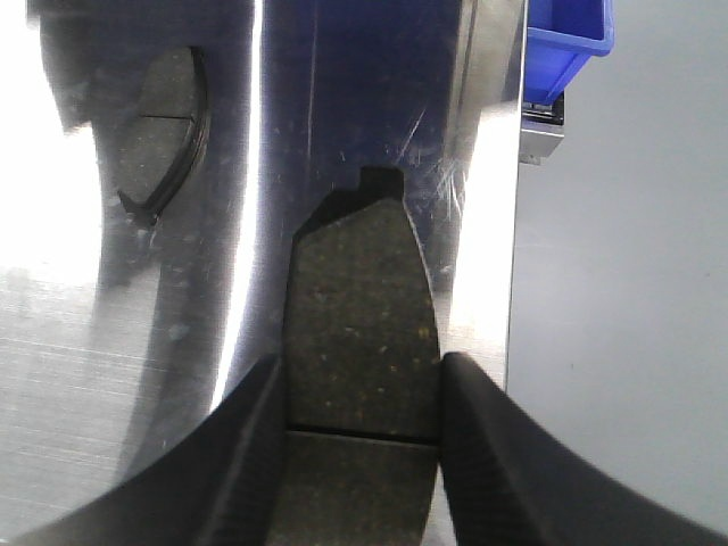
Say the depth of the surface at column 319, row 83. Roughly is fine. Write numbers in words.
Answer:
thirty-three centimetres
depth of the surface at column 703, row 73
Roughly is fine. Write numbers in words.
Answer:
one hundred twenty-six centimetres
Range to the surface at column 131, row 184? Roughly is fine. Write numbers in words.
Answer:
thirty-one centimetres
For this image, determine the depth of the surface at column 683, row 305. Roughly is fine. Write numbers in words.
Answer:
one hundred nine centimetres
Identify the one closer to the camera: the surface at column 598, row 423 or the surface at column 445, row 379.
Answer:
the surface at column 445, row 379
